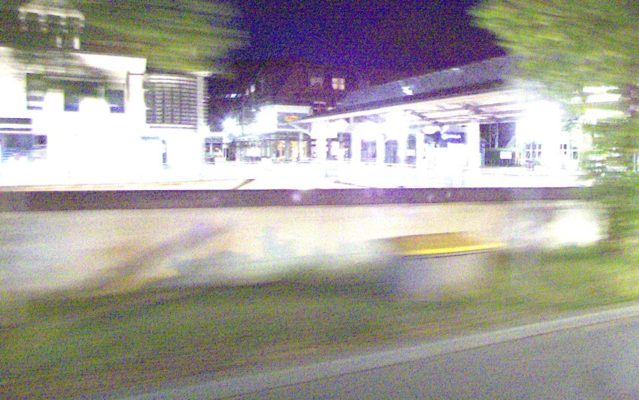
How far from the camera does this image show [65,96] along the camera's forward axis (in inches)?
160

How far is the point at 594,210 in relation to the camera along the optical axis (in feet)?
27.0

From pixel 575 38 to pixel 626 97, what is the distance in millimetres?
1422

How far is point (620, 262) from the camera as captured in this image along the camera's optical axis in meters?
6.49

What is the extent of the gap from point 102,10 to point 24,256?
2.78 metres

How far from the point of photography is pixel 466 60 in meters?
22.9

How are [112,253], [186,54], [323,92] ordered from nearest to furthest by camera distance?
1. [186,54]
2. [112,253]
3. [323,92]

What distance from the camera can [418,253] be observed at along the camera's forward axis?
5105mm

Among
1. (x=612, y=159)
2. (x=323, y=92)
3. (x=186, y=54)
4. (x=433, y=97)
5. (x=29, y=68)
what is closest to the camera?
(x=29, y=68)

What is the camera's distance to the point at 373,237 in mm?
6876

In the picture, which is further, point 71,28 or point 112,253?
point 112,253

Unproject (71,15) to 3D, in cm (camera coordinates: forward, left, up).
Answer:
(372, 163, 118)

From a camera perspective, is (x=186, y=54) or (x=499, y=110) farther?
(x=499, y=110)

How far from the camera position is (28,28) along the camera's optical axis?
395 cm

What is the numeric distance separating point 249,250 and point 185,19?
2.55 metres

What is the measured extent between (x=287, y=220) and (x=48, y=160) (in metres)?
28.6

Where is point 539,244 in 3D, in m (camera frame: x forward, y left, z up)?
(7.86, -3.34, -0.66)

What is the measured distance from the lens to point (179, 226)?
605 centimetres

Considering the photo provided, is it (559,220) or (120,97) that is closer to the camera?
(120,97)

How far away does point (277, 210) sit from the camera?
642 cm

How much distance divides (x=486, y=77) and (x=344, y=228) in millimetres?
15403

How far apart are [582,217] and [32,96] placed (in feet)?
102

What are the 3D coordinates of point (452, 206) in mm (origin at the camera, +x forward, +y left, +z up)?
(7253, -1835, -89)
